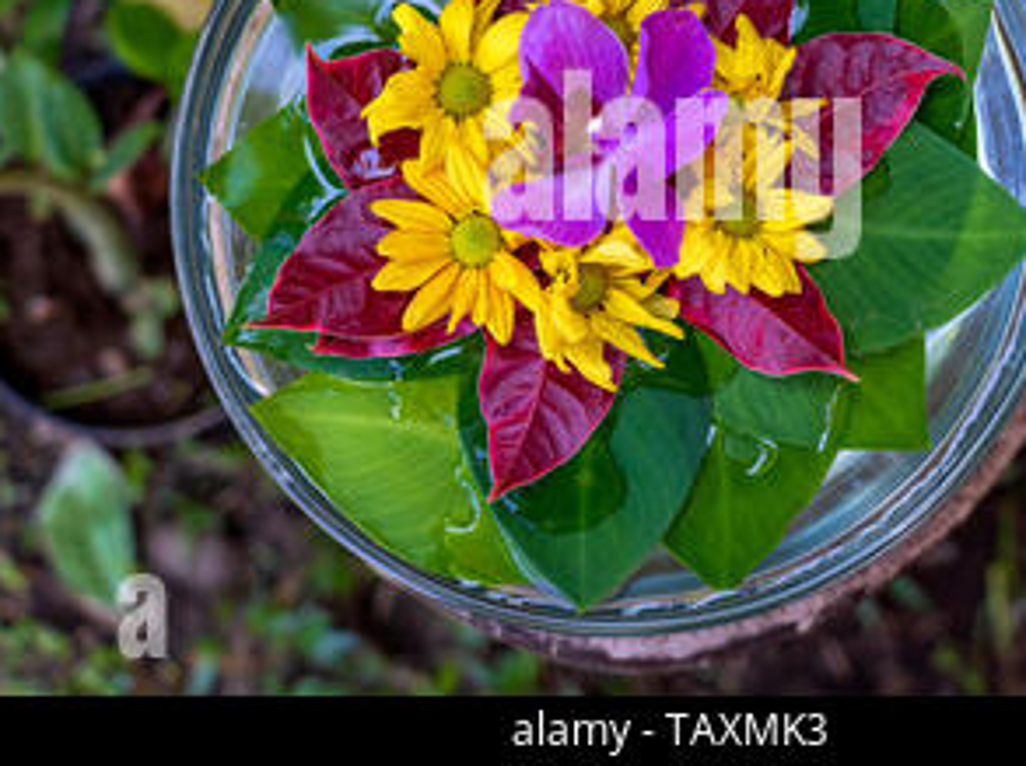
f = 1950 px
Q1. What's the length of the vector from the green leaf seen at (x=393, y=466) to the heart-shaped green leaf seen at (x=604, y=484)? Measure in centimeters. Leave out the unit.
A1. 6.7

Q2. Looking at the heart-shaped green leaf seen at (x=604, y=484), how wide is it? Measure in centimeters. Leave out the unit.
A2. 8.2

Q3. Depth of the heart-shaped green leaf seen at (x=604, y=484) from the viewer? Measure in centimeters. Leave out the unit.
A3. 60.0

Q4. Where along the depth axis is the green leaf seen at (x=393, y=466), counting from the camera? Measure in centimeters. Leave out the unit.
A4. 60.9

